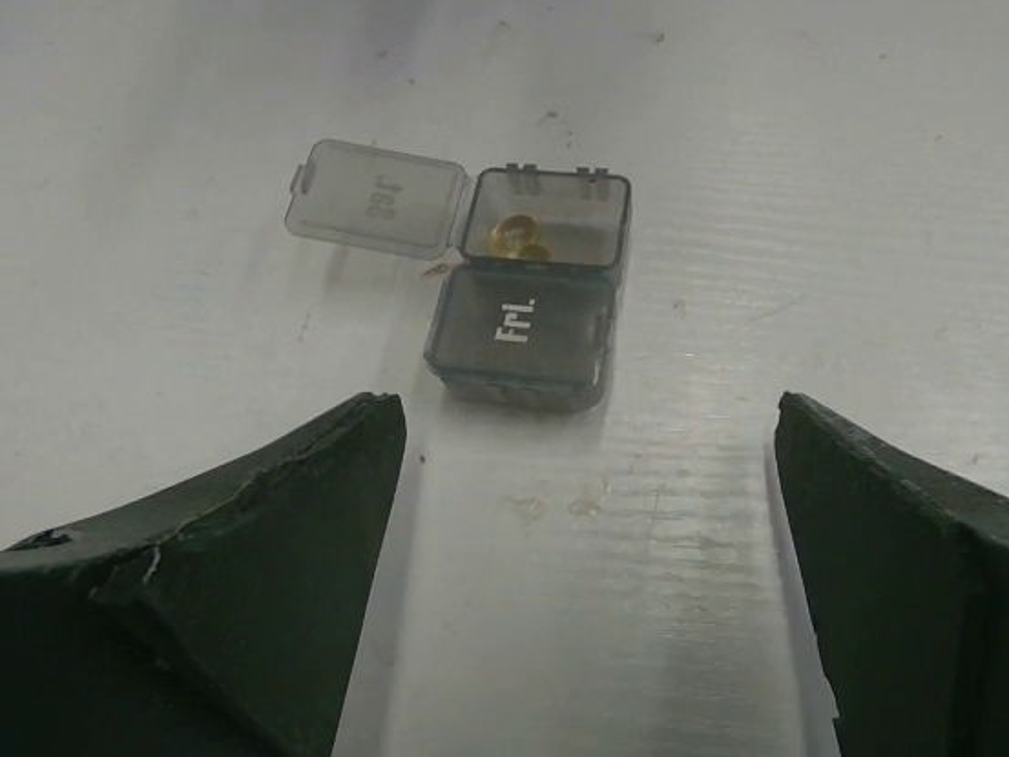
[INFO] est. length of the lid near (358, 196): 4.0 centimetres
[INFO] the lid near (358, 196)–the gray container near (524, 318) distance: 5.3 centimetres
[INFO] the lid near (358, 196) distance to camera: 17.2 centimetres
